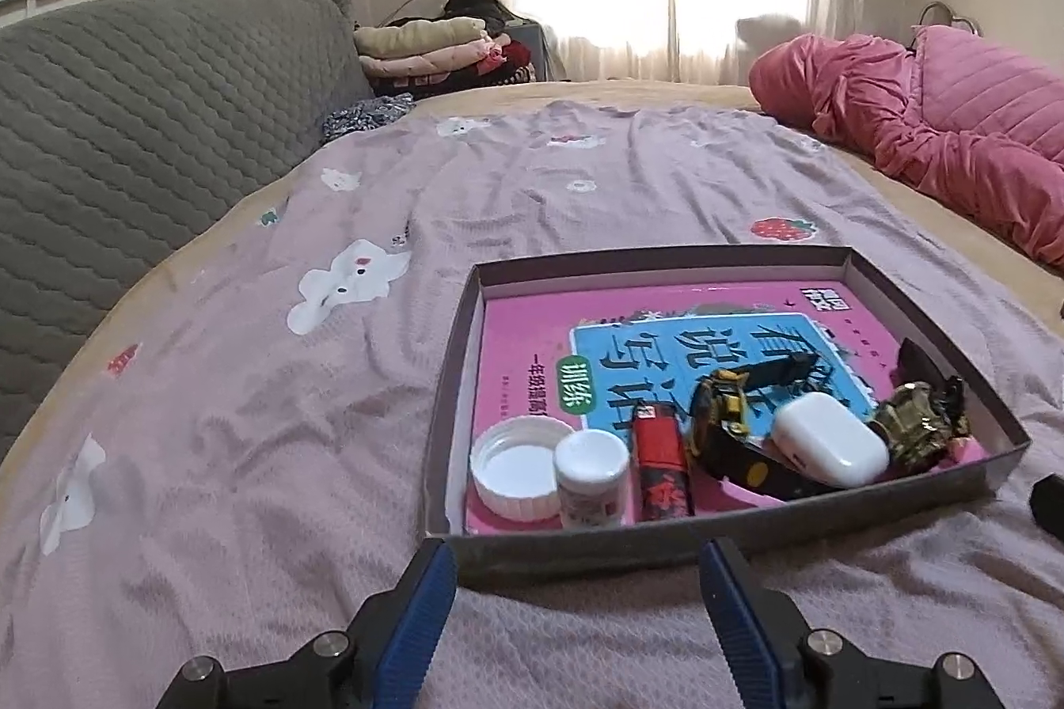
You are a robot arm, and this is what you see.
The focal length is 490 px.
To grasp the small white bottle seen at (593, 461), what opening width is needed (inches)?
Roughly 1.0 in.
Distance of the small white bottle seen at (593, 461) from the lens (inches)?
It's about 6.6 in away.
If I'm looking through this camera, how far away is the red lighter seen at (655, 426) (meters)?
0.228 m.
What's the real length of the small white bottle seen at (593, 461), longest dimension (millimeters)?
Maybe 36 mm.
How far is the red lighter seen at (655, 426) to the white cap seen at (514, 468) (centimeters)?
About 6.9 cm apart.
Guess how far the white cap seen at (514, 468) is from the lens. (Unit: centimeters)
About 21.1 cm.
